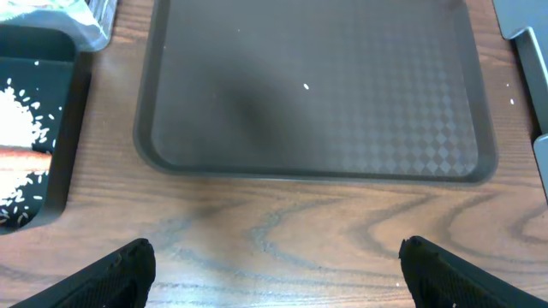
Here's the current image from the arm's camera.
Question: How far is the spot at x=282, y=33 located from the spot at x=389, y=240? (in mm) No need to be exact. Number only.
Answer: 271

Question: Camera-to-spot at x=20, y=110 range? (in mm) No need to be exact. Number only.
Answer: 272

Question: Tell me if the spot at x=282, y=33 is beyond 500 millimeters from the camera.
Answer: No

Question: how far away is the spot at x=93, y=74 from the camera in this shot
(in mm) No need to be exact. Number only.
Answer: 296

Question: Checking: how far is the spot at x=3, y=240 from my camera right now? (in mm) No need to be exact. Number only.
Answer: 245

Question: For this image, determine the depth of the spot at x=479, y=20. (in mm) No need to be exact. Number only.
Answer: 403

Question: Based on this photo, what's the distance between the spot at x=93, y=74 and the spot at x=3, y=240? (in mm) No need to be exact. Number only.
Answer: 177

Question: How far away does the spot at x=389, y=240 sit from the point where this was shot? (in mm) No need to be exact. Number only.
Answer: 297

